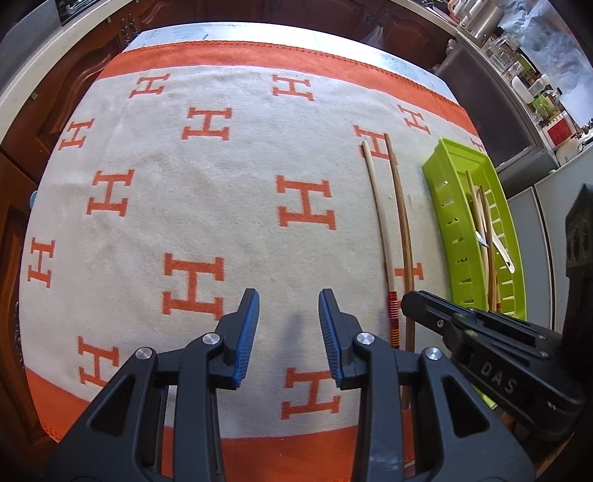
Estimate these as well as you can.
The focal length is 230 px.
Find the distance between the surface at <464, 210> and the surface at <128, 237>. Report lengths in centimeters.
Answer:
My estimate is 29.2 cm.
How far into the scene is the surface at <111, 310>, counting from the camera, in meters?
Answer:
I'd estimate 0.127 m.
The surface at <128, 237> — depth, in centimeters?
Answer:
Around 14.5 cm.
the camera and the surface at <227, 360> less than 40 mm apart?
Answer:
nope
